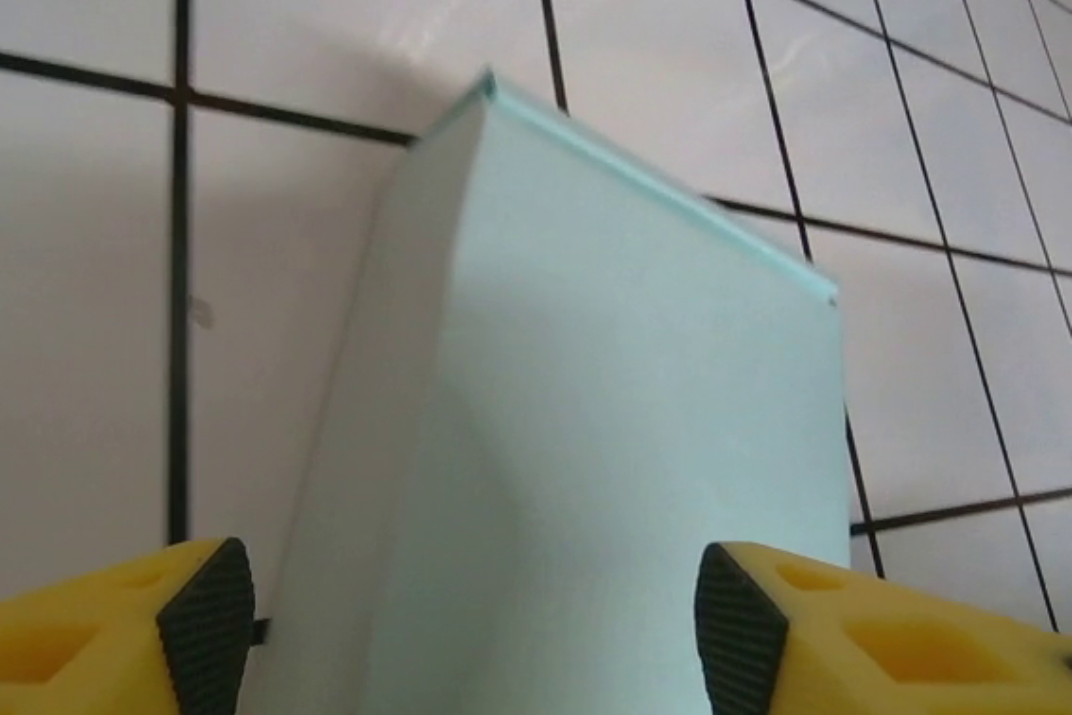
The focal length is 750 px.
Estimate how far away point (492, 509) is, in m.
0.112
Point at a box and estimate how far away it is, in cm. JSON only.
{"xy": [600, 470], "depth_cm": 12.4}
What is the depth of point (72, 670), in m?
0.062
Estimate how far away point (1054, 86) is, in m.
0.437
